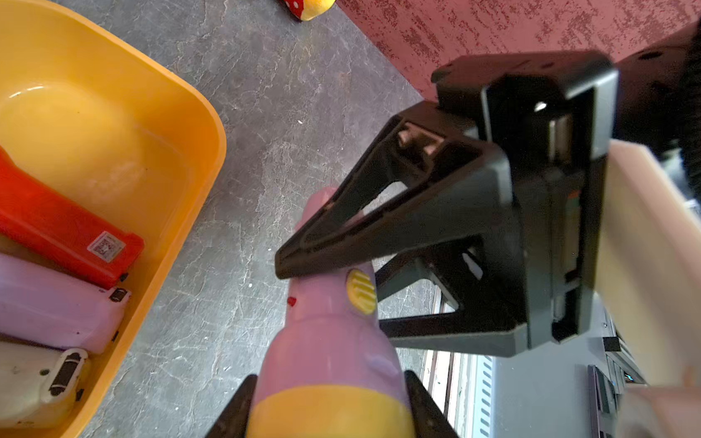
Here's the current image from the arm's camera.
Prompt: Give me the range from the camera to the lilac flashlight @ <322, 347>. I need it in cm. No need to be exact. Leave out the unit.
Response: 7

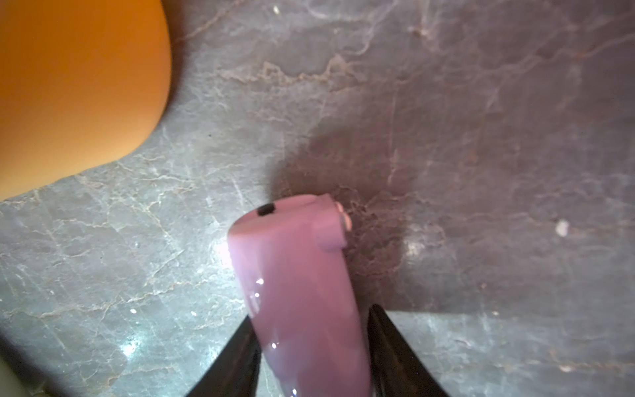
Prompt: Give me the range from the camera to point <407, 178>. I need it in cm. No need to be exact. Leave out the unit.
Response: 8

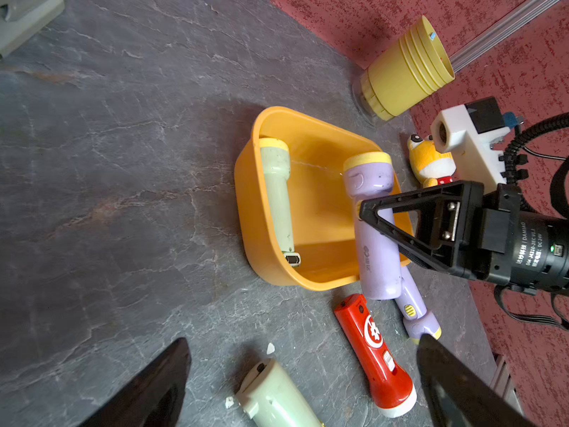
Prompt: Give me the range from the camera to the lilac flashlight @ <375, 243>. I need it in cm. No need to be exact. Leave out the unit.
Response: 20

